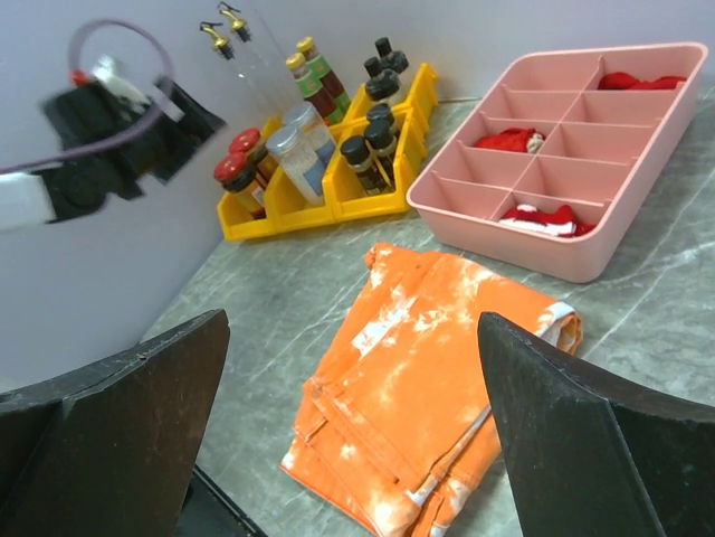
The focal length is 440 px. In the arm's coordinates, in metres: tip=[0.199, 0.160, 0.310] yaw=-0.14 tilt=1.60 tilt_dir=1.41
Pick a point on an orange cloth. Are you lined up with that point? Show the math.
Orange cloth: at (396, 444)
Where the gripper would land if lowered straight down: (540, 516)
Gap right in the image ≈ -0.109 m
Gap up in the image ≈ 0.063 m
Image right, in the arm's axes = (cos(yaw), sin(yaw)) = (cos(-0.14), sin(-0.14)) = (0.990, -0.140)
Image up, in the arm's axes = (-sin(yaw), cos(yaw)) = (0.140, 0.990)
Move = gap right × image right + gap up × image up = -0.109 × (0.990, -0.140) + 0.063 × (0.140, 0.990) = (-0.099, 0.078) m
Goal = tip + move = (0.199, 0.160) + (-0.099, 0.078) = (0.100, 0.238) m
Distance to move = √((-0.099)² + 0.078²) = 0.126 m
Lined up (within 0.02 m)? 0.126 ≥ 0.02, so no
